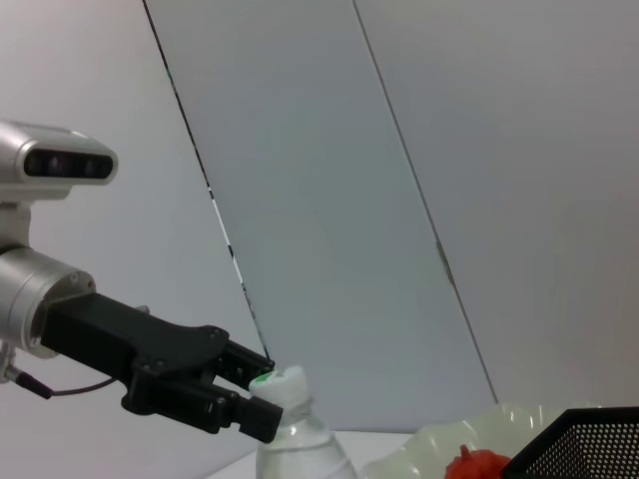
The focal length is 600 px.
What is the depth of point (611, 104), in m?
0.480
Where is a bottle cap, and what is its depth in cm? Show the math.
Pixel: (283, 388)
Edge pixels: (257, 396), (306, 384)
Span in the image = √((306 - 257)² + (396 - 384)²) = 50 px
Actual span ≈ 2.7 cm
Depth = focal length × actual span / span in the image = 600 × 2.7 / 50 = 32.4 cm
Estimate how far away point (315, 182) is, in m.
0.769
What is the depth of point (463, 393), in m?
0.670
